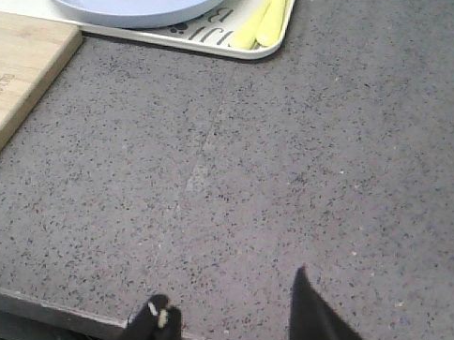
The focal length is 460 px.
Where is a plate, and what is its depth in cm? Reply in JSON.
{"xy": [124, 15], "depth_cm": 43.2}
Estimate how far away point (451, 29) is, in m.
0.48
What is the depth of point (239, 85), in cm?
42.7
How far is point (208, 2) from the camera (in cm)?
45.2
